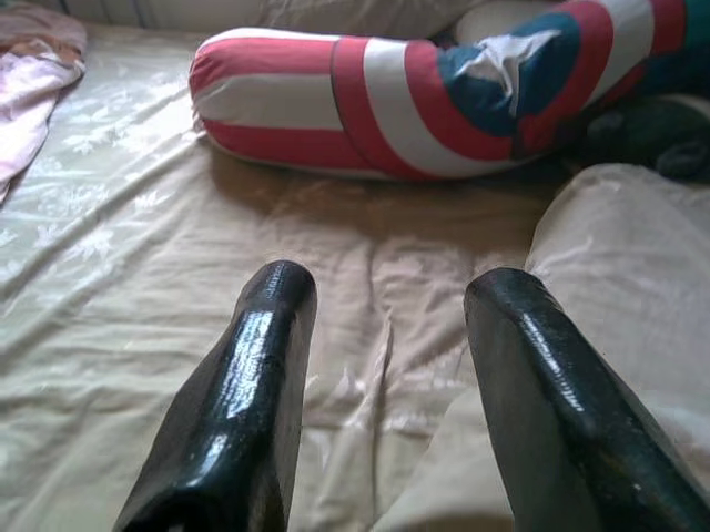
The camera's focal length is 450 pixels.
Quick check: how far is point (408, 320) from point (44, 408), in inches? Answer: 13.7 inches
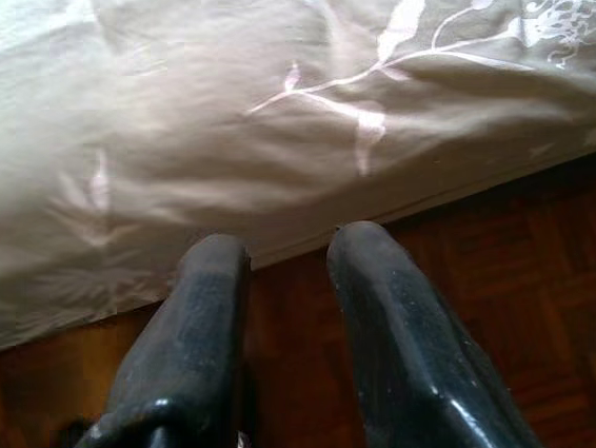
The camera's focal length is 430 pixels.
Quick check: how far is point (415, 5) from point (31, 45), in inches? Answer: 8.6 inches
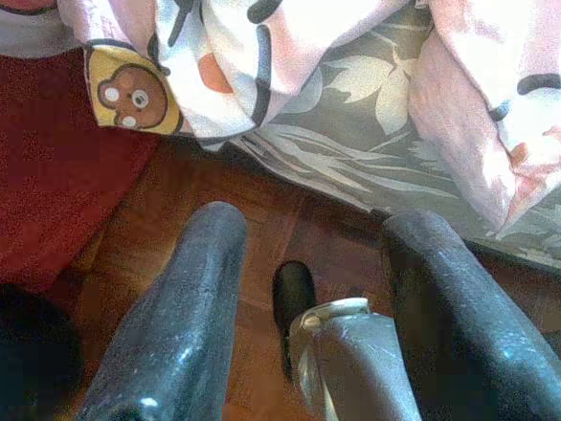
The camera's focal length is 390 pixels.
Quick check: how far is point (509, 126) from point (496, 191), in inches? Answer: 1.8 inches
